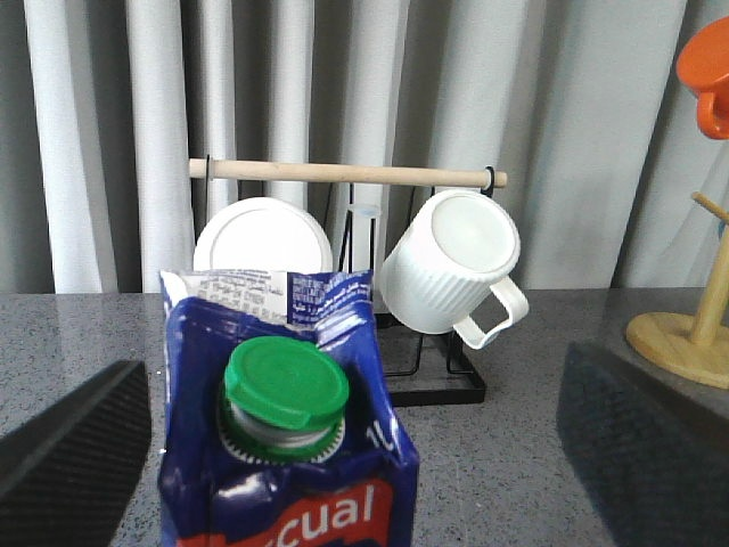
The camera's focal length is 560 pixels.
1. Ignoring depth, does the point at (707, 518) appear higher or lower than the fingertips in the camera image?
Lower
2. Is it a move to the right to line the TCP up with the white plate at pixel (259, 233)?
No
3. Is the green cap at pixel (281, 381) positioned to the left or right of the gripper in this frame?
Left
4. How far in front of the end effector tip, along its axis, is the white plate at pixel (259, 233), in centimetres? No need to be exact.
24 centimetres
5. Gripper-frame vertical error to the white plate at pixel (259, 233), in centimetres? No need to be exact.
Down: 4 centimetres
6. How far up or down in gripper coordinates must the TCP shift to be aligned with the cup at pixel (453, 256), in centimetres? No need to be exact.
Down: 6 centimetres
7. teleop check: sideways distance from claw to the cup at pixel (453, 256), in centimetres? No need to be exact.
Right: 6 centimetres
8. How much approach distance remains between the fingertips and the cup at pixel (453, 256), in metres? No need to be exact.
0.25 metres
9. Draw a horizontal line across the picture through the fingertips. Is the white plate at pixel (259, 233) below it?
No
